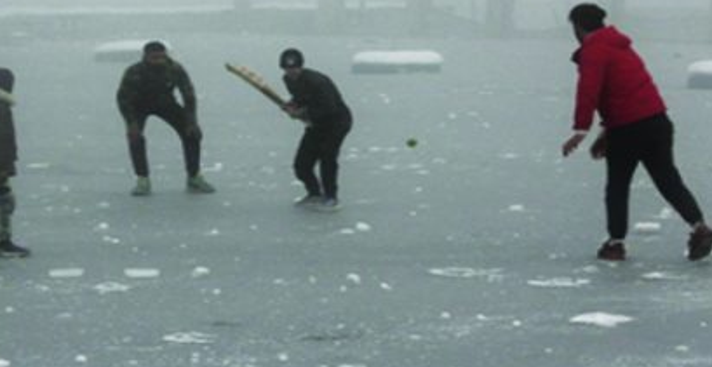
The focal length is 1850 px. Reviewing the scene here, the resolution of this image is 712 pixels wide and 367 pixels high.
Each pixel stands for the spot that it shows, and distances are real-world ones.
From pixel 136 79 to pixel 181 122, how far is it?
528mm

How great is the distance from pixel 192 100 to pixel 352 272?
15.5 feet

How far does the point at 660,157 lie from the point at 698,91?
84.2 feet

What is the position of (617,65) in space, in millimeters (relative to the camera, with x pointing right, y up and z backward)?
(1567, 711, -11096)

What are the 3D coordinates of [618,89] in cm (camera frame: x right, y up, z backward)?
(158, 57, -1113)

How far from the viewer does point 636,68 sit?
36.6 feet

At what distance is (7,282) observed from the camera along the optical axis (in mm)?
10627

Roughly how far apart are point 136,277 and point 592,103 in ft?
9.48

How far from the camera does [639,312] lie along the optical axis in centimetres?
941

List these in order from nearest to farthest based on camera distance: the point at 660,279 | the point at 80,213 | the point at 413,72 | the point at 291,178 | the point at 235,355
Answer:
the point at 235,355
the point at 660,279
the point at 80,213
the point at 291,178
the point at 413,72

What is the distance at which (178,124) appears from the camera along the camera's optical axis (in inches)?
615

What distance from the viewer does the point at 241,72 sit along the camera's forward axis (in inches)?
615

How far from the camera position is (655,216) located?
13755 mm

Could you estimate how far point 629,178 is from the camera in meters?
11.3

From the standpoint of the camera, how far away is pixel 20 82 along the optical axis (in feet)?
151

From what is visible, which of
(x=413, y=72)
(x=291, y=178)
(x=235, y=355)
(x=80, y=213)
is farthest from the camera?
(x=413, y=72)

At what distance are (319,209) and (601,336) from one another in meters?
5.94

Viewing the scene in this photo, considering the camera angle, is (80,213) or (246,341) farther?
(80,213)

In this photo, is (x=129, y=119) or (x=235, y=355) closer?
(x=235, y=355)

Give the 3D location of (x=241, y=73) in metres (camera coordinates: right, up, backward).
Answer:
(-0.97, 0.93, -15.56)

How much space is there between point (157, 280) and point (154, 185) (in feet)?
20.4

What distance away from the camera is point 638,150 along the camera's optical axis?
1124 centimetres
